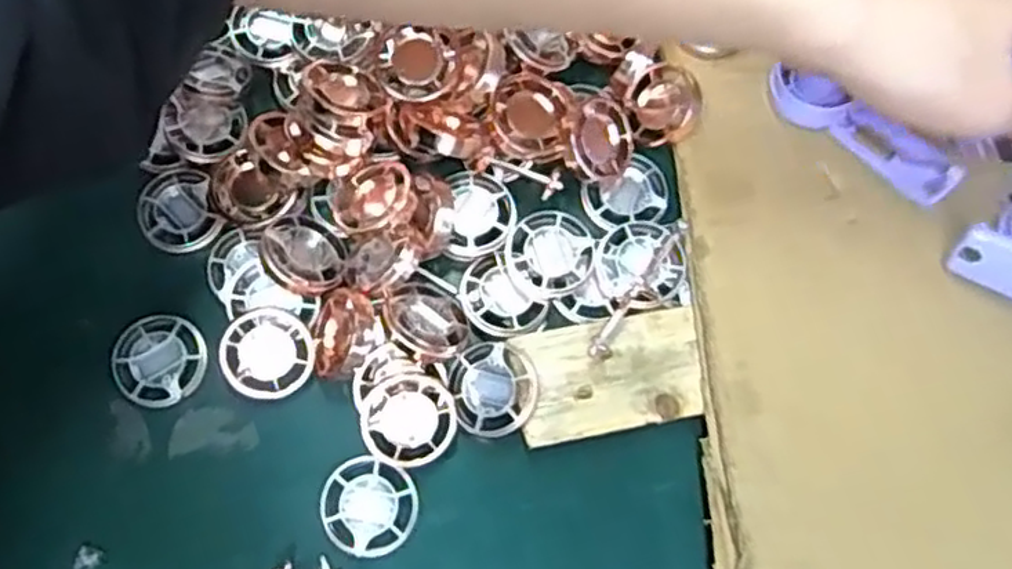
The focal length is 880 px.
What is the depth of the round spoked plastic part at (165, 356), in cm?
38.1
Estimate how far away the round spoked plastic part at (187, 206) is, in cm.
40.2
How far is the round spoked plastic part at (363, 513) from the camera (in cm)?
36.2
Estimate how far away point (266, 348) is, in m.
0.369
